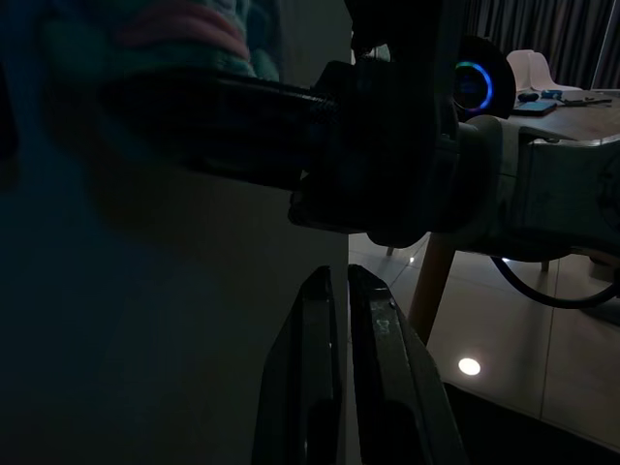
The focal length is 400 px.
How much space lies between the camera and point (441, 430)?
0.07 metres

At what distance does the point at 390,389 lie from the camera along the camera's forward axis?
0.224 ft

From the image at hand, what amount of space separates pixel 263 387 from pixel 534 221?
0.13 metres

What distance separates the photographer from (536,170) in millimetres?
158

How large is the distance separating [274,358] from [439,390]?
0.03 meters

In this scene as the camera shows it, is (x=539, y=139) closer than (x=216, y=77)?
No

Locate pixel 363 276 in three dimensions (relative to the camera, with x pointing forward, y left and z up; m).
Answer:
(0.103, -0.013, -0.013)

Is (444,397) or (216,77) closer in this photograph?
(444,397)

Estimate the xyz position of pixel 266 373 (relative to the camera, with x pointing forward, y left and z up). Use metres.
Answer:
(0.076, 0.009, -0.029)

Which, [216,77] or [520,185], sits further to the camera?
[520,185]

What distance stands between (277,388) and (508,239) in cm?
12.7

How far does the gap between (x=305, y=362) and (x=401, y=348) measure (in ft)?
0.06

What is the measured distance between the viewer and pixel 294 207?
0.14 metres

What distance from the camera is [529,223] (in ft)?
0.52

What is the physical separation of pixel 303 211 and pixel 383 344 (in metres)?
0.07

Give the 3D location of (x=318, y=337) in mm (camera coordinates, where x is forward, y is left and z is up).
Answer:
(77, -1, -22)

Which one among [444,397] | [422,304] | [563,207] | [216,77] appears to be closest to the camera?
[444,397]

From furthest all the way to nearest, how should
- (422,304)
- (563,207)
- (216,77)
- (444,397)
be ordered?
(422,304), (563,207), (216,77), (444,397)

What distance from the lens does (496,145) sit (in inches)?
6.21

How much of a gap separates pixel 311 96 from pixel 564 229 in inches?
4.41

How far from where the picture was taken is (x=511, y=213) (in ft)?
0.53

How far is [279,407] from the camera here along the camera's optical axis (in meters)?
0.07

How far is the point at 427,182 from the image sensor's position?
130 mm
